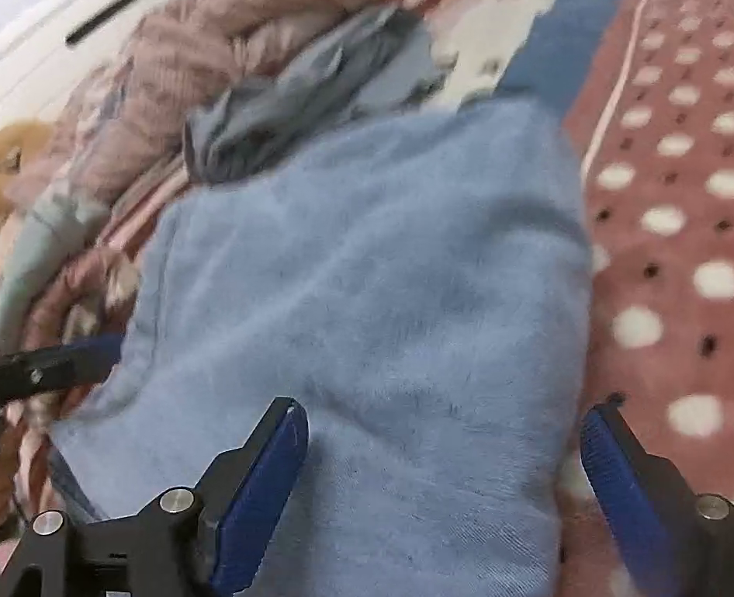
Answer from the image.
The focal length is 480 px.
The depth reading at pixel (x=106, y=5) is 1326 mm.
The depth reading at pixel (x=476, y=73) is 380 mm.
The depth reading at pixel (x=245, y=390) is 156 mm.
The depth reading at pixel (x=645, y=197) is 196 mm.
